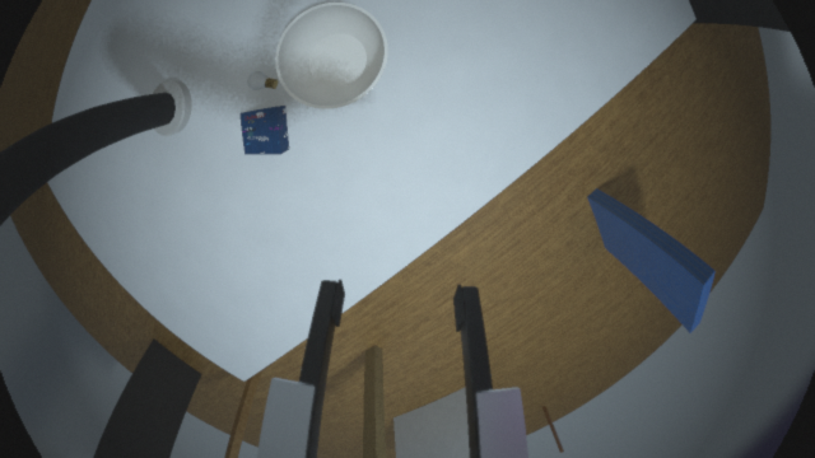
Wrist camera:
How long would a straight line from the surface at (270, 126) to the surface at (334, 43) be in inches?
Roughly 5.2 inches.
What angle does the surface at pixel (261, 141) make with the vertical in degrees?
Roughly 65 degrees.
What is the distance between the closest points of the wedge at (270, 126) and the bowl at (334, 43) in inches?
Roughly 1.2 inches.
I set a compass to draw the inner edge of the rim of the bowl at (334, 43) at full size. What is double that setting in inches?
Roughly 4.7 inches.
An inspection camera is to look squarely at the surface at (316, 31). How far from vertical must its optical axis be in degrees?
Roughly 55 degrees.
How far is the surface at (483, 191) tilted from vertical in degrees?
Roughly 90 degrees.
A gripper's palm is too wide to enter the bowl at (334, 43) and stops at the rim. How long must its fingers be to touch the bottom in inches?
Roughly 2.0 inches.
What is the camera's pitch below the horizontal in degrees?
Roughly 62 degrees.
